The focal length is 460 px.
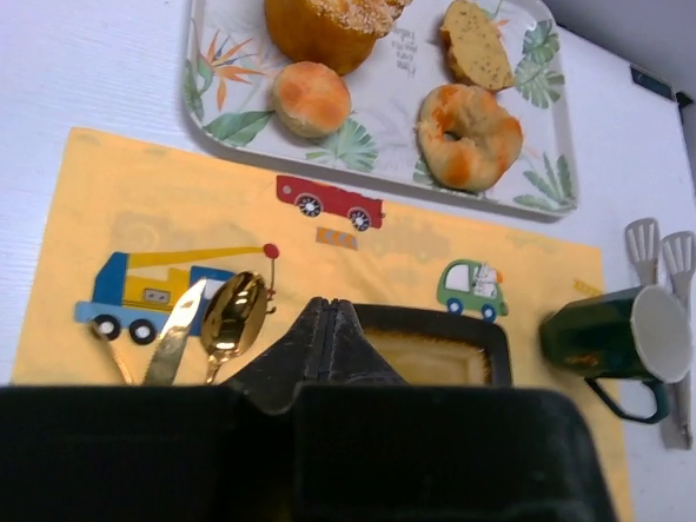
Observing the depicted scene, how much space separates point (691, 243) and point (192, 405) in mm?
778

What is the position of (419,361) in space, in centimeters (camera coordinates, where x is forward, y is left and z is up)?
(40.2, -6.2, -8.7)

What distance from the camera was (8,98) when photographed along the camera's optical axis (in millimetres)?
313

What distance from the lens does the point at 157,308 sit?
32.5cm

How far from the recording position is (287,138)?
39.9cm

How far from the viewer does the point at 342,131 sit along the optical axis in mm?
424

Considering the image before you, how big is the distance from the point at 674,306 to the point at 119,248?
466 mm

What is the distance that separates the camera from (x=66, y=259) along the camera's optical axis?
30.7 centimetres

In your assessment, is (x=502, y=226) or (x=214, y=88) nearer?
(x=214, y=88)

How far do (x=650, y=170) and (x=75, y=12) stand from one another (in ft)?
2.351

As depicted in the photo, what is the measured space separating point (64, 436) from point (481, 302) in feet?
1.487

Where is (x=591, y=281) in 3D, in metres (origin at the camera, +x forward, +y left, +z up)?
(0.541, -0.287, -0.024)

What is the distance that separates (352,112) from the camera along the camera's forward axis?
43.4 cm

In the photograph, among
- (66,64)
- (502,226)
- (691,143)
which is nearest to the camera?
(66,64)

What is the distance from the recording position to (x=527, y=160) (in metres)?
0.532

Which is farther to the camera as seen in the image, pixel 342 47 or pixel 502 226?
pixel 502 226

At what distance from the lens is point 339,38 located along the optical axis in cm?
37.6

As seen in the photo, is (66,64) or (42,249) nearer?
(42,249)

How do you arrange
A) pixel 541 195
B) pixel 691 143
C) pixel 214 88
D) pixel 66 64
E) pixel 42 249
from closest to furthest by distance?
pixel 42 249 < pixel 66 64 < pixel 214 88 < pixel 541 195 < pixel 691 143

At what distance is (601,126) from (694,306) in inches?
11.01

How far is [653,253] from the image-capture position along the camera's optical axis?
610mm

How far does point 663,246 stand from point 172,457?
74.3 centimetres

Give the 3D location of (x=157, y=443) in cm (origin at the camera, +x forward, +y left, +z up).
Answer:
(3.5, 1.4, -1.4)
